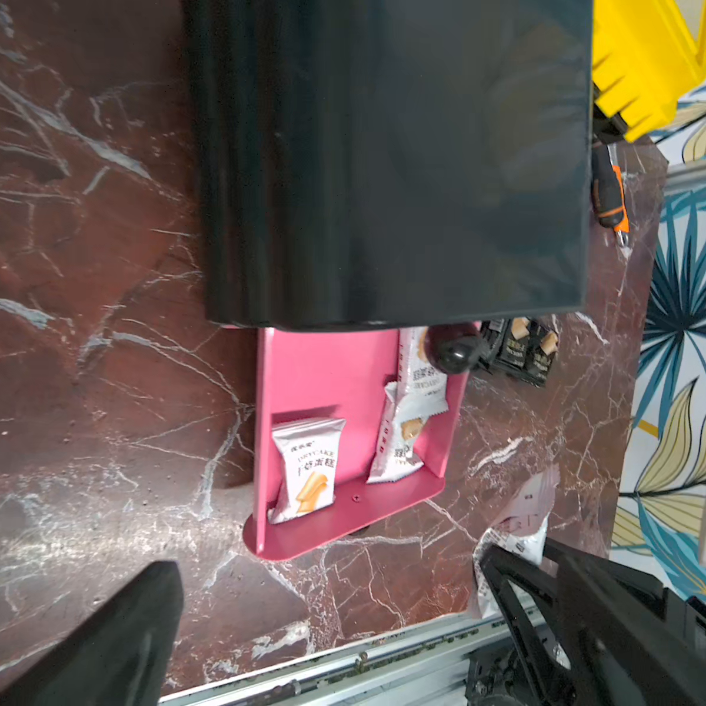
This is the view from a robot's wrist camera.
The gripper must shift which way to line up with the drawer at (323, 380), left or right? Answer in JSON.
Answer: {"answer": "left"}
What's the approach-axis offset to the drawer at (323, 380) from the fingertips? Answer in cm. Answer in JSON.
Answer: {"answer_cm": 17.9}
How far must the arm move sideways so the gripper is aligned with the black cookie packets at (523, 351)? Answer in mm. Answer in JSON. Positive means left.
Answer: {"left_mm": -190}
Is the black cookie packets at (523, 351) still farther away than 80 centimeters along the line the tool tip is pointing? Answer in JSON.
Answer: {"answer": false}
